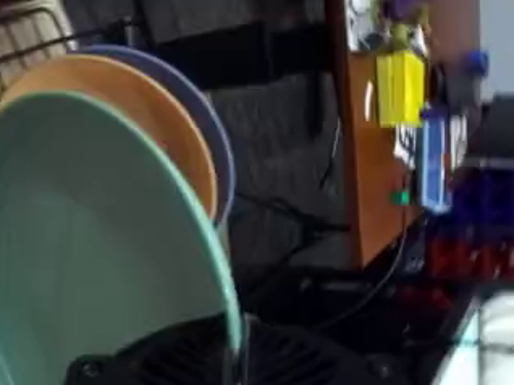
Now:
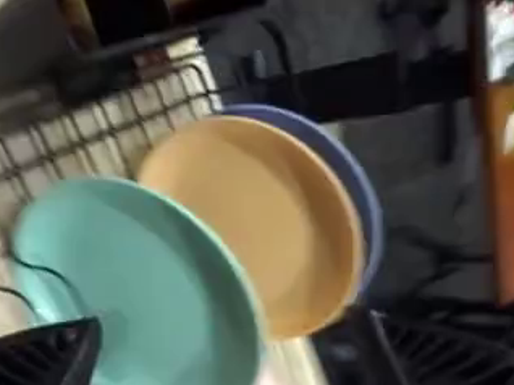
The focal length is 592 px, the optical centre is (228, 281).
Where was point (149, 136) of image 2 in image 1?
[2, 78]
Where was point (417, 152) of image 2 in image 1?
[286, 124]
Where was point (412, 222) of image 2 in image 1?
[282, 194]
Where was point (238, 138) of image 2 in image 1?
[94, 77]
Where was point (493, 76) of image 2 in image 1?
[351, 45]
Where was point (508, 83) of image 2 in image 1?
[363, 54]
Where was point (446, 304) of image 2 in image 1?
[312, 272]
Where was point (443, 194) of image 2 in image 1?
[310, 166]
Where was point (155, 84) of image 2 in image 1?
[7, 28]
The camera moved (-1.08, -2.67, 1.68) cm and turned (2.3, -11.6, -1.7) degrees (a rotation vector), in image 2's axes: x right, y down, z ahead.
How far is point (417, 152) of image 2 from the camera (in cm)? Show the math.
In image 1: (286, 124)
Lens distortion: small
Corrected for the turn = (286, 124) rotated by (-2.3, 11.6, 1.7) degrees = (415, 147)
Parallax in y = 147 - 152 = -5 px, too small to triangulate
Estimated depth ~ 293.2 cm
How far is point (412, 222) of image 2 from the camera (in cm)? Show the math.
In image 1: (282, 194)
Lens distortion: small
Corrected for the turn = (282, 194) rotated by (-2.3, 11.6, 1.7) degrees = (409, 219)
Parallax in x = 409 - 412 = -3 px, too small to triangulate
Estimated depth ~ 291.7 cm
